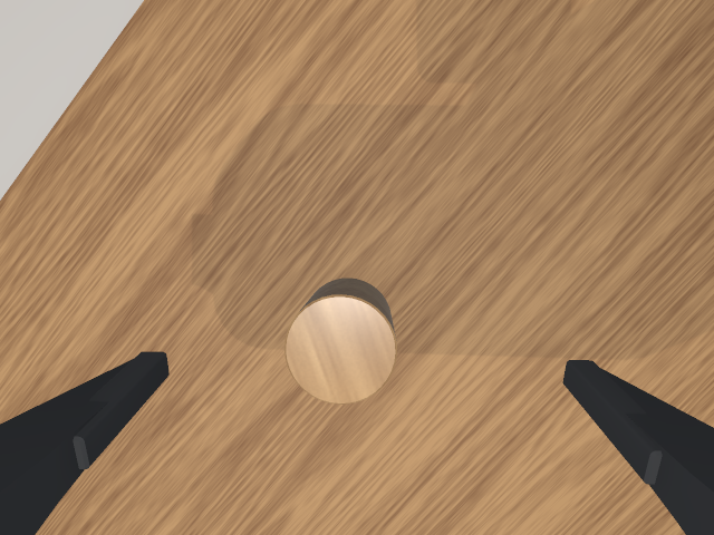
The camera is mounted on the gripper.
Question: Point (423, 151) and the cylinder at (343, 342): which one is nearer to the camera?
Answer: the cylinder at (343, 342)

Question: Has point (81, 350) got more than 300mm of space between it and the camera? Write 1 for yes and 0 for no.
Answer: 0

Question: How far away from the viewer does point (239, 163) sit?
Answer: approximately 136mm

